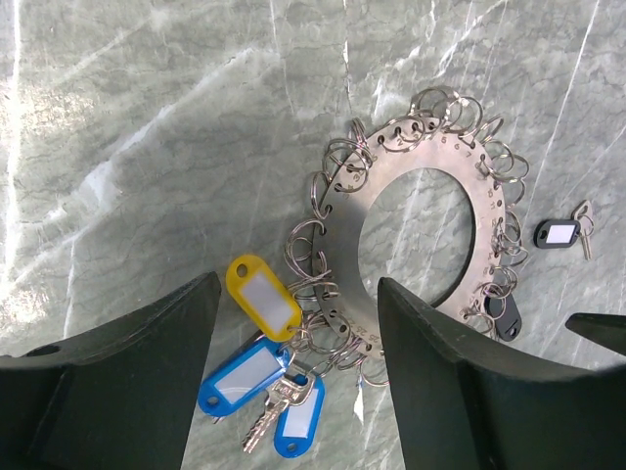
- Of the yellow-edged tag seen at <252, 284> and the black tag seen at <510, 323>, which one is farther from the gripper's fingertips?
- The black tag.
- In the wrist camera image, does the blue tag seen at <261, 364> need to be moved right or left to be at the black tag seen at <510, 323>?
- Right.
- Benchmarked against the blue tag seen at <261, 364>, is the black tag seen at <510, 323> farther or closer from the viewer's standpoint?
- Farther.
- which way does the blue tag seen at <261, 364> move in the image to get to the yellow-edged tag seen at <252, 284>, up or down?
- Up.
